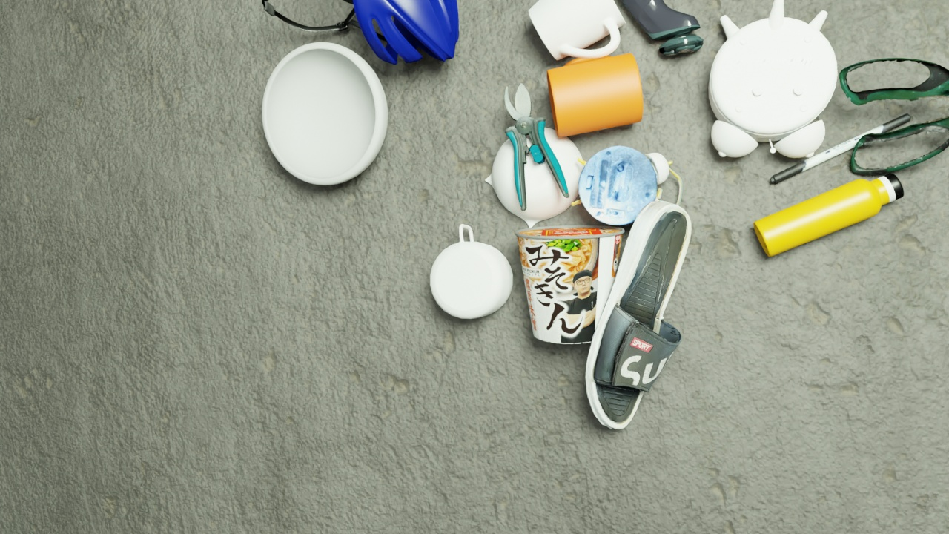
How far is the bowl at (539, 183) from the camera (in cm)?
82.1
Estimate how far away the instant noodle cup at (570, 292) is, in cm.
78.2
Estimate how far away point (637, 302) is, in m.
0.72
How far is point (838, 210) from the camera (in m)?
0.71
